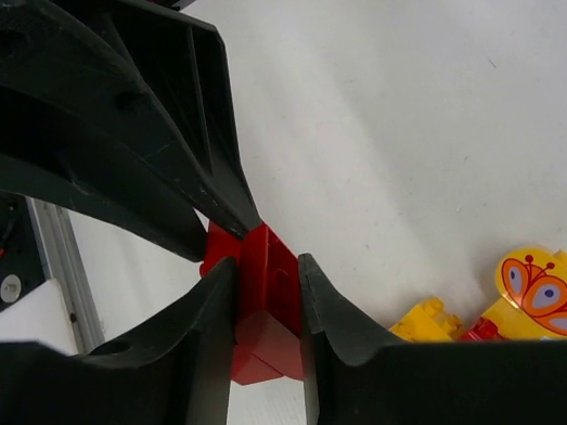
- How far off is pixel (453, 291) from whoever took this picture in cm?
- 31.0 cm
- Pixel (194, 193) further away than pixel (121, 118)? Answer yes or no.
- yes
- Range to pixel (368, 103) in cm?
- 36.7 cm
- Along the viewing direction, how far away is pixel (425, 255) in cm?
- 32.3 cm
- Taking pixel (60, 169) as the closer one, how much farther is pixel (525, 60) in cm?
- 20.1 cm
